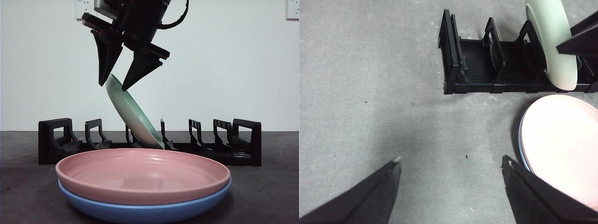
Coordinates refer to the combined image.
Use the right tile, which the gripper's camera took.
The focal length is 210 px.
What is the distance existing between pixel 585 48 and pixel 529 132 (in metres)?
0.150

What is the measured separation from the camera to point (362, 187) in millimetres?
89

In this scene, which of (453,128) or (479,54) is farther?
(479,54)

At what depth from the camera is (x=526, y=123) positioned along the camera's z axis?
35.2 centimetres

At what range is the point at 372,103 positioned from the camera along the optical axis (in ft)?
1.107

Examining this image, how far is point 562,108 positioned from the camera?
1.296 feet

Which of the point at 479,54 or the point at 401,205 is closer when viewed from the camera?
the point at 401,205

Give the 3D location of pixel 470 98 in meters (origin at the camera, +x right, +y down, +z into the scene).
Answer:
(0.033, -0.025, 0.379)

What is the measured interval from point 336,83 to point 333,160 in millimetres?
125

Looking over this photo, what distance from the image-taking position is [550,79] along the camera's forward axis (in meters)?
0.363

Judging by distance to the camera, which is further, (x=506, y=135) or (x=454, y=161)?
(x=506, y=135)

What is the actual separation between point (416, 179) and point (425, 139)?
0.062 metres

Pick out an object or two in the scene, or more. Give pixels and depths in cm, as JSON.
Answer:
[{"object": "pink plate", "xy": [560, 140], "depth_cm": 37.2}, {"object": "rack", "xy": [486, 65], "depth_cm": 41.5}, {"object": "green plate", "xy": [553, 42], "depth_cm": 29.0}]

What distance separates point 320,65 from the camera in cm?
35.0

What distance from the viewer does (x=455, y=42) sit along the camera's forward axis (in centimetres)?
32.7

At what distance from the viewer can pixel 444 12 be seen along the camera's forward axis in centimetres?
35.4

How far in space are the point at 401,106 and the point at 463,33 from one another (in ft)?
0.720

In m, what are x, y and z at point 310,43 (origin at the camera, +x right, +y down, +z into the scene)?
(-0.244, -0.119, 0.366)
